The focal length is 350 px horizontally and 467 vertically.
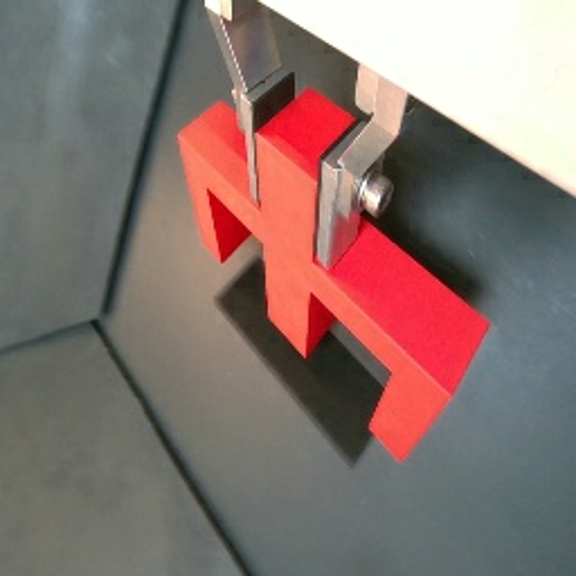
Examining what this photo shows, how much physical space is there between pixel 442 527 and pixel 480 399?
0.210 feet

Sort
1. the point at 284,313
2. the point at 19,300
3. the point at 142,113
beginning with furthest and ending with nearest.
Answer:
the point at 19,300 > the point at 142,113 > the point at 284,313

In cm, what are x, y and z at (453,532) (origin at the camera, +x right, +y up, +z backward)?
(10.0, -10.7, -20.3)

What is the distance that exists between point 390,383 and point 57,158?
0.32 meters

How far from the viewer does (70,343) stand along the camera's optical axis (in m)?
0.38

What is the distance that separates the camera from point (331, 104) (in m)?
0.14

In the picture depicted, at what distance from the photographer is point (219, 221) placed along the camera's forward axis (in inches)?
8.06

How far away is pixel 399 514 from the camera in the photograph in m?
0.22

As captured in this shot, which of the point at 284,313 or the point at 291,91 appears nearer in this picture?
the point at 291,91

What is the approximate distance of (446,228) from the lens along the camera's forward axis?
194 mm

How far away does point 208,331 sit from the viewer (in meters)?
0.30

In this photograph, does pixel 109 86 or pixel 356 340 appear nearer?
pixel 356 340

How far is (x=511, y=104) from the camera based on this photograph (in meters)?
0.06

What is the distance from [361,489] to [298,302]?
12.2 centimetres

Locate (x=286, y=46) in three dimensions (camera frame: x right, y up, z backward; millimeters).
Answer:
(4, 124, -239)

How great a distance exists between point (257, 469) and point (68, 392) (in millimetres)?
214

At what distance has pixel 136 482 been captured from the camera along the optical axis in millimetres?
319

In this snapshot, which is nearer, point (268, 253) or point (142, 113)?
point (268, 253)

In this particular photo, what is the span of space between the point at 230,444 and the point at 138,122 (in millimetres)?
224

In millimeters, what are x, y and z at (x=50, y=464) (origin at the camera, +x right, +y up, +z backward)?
(-218, -126, -328)

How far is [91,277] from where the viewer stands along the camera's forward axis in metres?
0.35

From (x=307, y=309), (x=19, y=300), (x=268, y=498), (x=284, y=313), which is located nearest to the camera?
(x=307, y=309)

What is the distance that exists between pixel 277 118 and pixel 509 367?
0.500 feet
